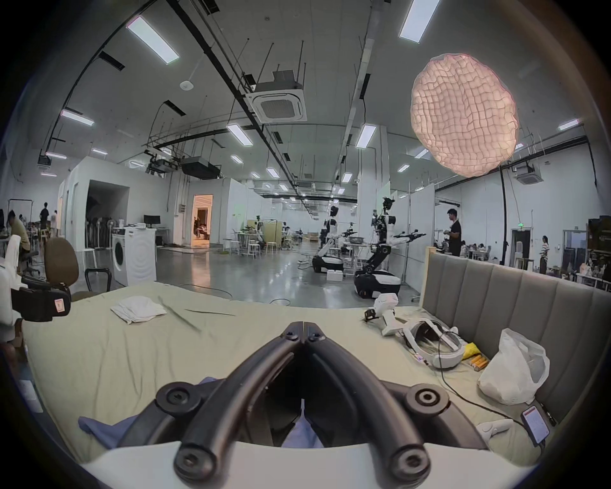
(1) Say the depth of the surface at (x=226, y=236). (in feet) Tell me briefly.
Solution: Estimated at 21.6 feet.
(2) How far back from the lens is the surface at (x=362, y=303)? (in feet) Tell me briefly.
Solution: Roughly 7.6 feet from the viewpoint.
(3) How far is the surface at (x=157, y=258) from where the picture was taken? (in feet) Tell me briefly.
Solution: Looks like 12.6 feet.
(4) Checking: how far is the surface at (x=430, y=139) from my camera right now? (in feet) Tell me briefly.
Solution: Somewhere near 3.1 feet.
